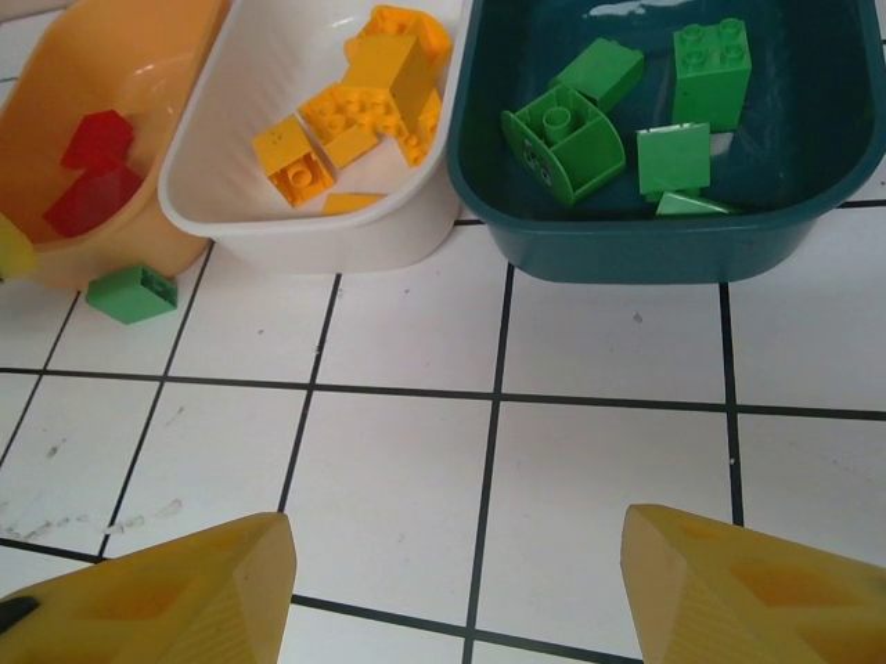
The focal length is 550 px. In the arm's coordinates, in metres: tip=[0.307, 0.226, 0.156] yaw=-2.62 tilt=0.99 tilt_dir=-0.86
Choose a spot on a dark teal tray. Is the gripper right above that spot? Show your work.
Dark teal tray: at (818, 139)
Where the gripper would land: (556, 591)
Gap right in the picture ≈ 0.137 m
Gap up in the picture ≈ 0.174 m
Picture right, in the arm's axes = (cos(yaw), sin(yaw)) = (cos(-2.62), sin(-2.62)) = (-0.867, -0.498)
Picture up, in the arm's axes = (-sin(yaw), cos(yaw)) = (0.498, -0.867)
Move = gap right × picture right + gap up × picture up = 0.137 × (-0.867, -0.498) + 0.174 × (0.498, -0.867) = (-0.032, -0.219) m
New position = tip + move = (0.307, 0.226) + (-0.032, -0.219) = (0.275, 0.007) m
Length of the move = √((-0.032)² + (-0.219)²) = 0.221 m
Lined up (within 0.02 m)? 0.221 ≥ 0.02, so no
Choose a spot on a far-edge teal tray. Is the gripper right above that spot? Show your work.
Far-edge teal tray: at (637, 256)
Where the gripper would land: (556, 591)
Gap right in the picture ≈ 0.051 m
Gap up in the picture ≈ 0.119 m
Picture right, in the arm's axes = (cos(yaw), sin(yaw)) = (cos(-2.62), sin(-2.62)) = (-0.867, -0.498)
Picture up, in the arm's axes = (-sin(yaw), cos(yaw)) = (0.498, -0.867)
Move = gap right × picture right + gap up × picture up = 0.051 × (-0.867, -0.498) + 0.119 × (0.498, -0.867) = (0.015, -0.129) m
New position = tip + move = (0.307, 0.226) + (0.015, -0.129) = (0.322, 0.097) m
Length of the move = √(0.015² + (-0.129)²) = 0.130 m
Lined up (within 0.02 m)? 0.130 ≥ 0.02, so no
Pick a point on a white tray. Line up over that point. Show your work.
White tray: at (263, 56)
Where the gripper would land: (556, 591)
Gap right in the picture ≈ -0.151 m
Gap up in the picture ≈ 0.325 m
Picture right, in the arm's axes = (cos(yaw), sin(yaw)) = (cos(-2.62), sin(-2.62)) = (-0.867, -0.498)
Picture up, in the arm's axes = (-sin(yaw), cos(yaw)) = (0.498, -0.867)
Move = gap right × picture right + gap up × picture up = -0.151 × (-0.867, -0.498) + 0.325 × (0.498, -0.867) = (0.293, -0.207) m
New position = tip + move = (0.307, 0.226) + (0.293, -0.207) = (0.600, 0.019) m
Length of the move = √(0.293² + (-0.207)²) = 0.359 m
Lined up to begin with (within 0.02 m)? 0.359 ≥ 0.02, so no
